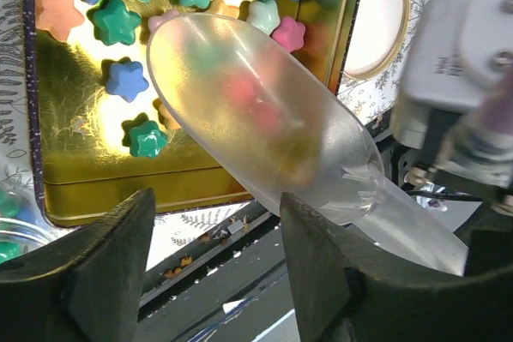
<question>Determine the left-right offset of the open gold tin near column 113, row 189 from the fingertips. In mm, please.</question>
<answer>Roughly 66 mm to the left for the open gold tin near column 113, row 189.</answer>
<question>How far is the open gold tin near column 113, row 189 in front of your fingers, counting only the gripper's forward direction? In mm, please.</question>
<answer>The open gold tin near column 113, row 189 is 51 mm ahead.</answer>
